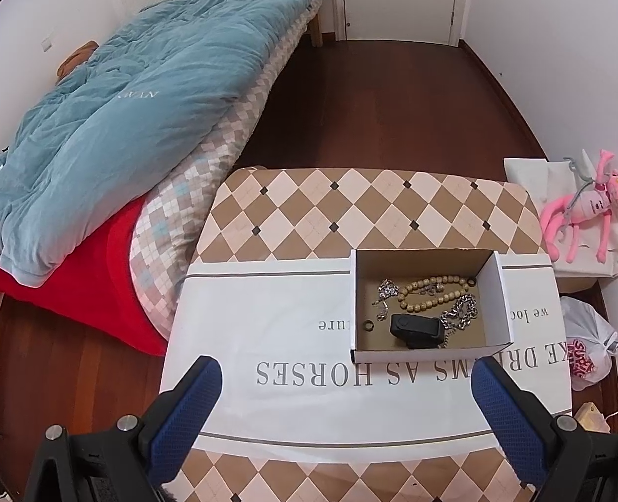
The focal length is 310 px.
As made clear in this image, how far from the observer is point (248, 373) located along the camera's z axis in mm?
357

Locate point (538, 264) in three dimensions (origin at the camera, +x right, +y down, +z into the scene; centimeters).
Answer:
(34.8, 1.5, 36.8)

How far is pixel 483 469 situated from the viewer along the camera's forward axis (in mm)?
245

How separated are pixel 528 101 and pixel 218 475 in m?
1.673

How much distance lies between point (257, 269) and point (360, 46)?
2059 mm

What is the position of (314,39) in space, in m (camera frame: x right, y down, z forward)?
(-0.010, -1.524, 1.812)

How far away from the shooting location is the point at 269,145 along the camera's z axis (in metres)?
1.280

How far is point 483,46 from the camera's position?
1376mm

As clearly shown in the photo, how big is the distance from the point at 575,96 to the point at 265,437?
1322 mm

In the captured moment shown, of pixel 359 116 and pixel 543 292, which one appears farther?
pixel 359 116

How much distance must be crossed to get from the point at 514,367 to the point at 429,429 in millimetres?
139

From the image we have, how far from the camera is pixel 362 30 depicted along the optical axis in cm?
180.5

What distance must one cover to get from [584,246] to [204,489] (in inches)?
41.08

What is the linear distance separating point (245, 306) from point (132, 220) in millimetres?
257

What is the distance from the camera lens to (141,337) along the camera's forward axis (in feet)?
1.798

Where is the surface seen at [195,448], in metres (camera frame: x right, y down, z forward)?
(-0.154, 0.247, 0.311)

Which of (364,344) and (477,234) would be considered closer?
(364,344)

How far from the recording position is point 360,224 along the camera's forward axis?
448mm

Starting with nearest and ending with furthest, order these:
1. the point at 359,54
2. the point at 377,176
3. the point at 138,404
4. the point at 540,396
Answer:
the point at 540,396 < the point at 377,176 < the point at 138,404 < the point at 359,54

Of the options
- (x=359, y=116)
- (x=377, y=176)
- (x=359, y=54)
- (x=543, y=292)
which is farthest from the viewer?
(x=359, y=54)

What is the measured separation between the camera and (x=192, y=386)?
89 millimetres

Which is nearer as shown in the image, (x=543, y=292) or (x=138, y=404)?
(x=543, y=292)

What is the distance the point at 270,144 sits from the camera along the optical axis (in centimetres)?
128.0
